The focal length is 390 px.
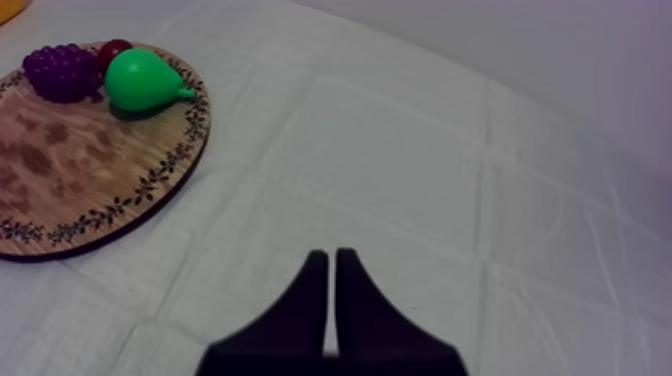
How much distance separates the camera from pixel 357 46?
0.544m

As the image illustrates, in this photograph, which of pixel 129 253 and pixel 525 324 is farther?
pixel 525 324

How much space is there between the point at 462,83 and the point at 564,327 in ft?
1.251

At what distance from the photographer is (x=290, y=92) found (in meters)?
0.440

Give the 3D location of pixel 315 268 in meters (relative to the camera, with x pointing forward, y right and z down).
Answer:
(0.099, -0.008, 0.020)

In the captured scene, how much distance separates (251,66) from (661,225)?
66.7cm

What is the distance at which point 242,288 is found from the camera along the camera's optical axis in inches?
10.76

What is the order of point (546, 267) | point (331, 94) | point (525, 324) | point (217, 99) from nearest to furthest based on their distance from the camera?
point (525, 324)
point (546, 267)
point (217, 99)
point (331, 94)

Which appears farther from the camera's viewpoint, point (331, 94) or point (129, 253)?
point (331, 94)

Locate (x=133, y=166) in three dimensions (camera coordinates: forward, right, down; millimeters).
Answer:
(311, -192, -21)

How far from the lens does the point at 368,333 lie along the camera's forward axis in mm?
67

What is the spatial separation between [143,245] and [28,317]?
0.115m

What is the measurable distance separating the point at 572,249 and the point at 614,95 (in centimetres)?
36.4

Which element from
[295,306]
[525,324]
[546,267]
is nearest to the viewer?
[295,306]

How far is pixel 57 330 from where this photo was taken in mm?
209

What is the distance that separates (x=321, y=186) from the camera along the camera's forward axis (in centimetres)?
35.7

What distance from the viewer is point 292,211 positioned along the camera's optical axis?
0.331 metres

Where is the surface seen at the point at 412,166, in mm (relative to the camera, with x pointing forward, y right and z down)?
(405, 68, -24)

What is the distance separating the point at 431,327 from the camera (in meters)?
0.288

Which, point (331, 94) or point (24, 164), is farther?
point (331, 94)

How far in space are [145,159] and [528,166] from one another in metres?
0.443

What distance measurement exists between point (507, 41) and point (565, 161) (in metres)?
0.215

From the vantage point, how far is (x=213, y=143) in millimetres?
361
